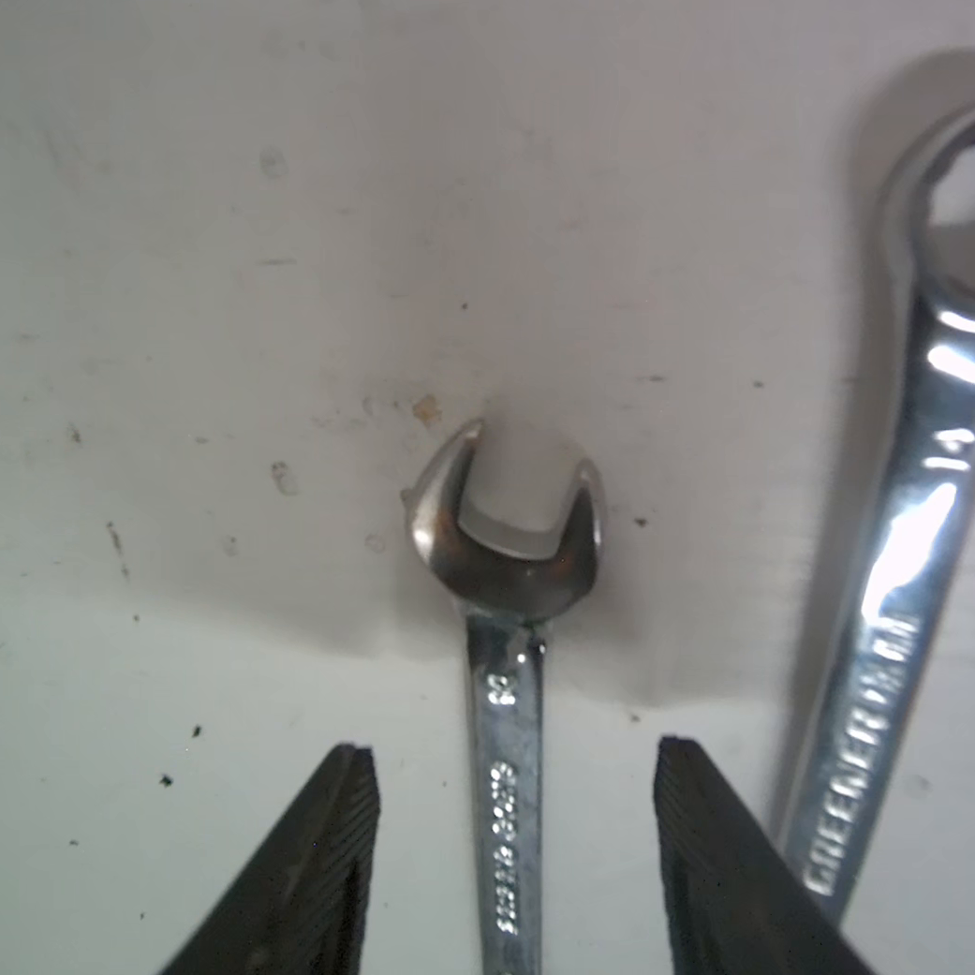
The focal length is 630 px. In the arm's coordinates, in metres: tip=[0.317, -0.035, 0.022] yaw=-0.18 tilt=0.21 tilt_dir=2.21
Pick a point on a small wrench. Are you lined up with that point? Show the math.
Small wrench: pixel (508, 585)
Where the gripper would land: (533, 705)
Error right in the image ≈ -0.003 m
Error up in the image ≈ 0.026 m
Image right, in the arm's axes = (cos(yaw), sin(yaw)) = (cos(-0.18), sin(-0.18)) = (0.984, -0.179)
Image up, in the arm's axes = (-sin(yaw), cos(yaw)) = (0.179, 0.984)
Move = error right × image right + error up × image up = -0.003 × (0.984, -0.179) + 0.026 × (0.179, 0.984) = (0.002, 0.026) m
Goal = tip + move = (0.317, -0.035) + (0.002, 0.026) = (0.319, -0.009) m
Distance to move = √(0.002² + 0.026²) = 0.026 m
Lined up (within 0.02 m)? 0.026 ≥ 0.02, so no
